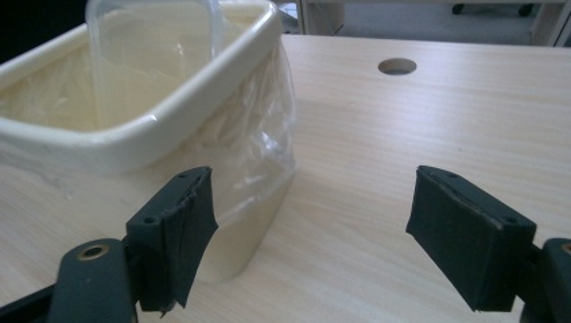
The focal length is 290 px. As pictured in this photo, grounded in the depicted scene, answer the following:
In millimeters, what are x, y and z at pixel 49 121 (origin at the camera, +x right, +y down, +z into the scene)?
(-177, -30, 217)

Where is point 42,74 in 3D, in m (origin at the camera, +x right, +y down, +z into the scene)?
(-0.179, -0.064, 0.215)

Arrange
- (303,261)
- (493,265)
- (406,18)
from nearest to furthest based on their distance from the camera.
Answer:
(493,265) < (303,261) < (406,18)

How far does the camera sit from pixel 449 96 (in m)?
0.34

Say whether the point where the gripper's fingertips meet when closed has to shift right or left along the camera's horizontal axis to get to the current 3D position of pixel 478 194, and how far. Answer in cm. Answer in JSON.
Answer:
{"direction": "right", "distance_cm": 3.6}

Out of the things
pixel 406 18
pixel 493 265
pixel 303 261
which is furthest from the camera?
pixel 406 18

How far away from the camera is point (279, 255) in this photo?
0.23 m

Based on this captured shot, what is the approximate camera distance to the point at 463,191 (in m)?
0.07

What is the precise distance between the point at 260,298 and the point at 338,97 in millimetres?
256

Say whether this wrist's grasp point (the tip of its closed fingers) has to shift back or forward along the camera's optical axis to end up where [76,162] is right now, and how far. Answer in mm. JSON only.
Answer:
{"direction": "forward", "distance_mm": 26}

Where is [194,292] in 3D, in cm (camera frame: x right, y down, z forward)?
(-6.8, 9.9, 21.9)

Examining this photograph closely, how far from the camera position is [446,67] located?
383 millimetres

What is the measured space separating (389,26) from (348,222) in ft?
7.10

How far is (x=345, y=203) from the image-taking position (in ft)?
0.84

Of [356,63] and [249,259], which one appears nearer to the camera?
[249,259]

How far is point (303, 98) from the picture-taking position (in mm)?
379

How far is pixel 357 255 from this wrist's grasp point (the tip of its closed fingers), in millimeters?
135

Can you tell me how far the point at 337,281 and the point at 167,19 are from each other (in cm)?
24.8

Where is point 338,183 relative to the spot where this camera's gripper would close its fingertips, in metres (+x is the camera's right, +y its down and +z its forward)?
(0.041, 0.014, 0.161)

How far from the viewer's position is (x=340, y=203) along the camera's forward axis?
0.843 feet

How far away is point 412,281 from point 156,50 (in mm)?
270

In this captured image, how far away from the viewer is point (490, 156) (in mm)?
269

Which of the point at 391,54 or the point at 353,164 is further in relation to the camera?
the point at 391,54

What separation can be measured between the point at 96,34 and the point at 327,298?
0.27 m

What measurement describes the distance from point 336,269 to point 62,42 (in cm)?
27.2

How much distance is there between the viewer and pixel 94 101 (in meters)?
0.24

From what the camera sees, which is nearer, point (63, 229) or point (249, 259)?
point (249, 259)
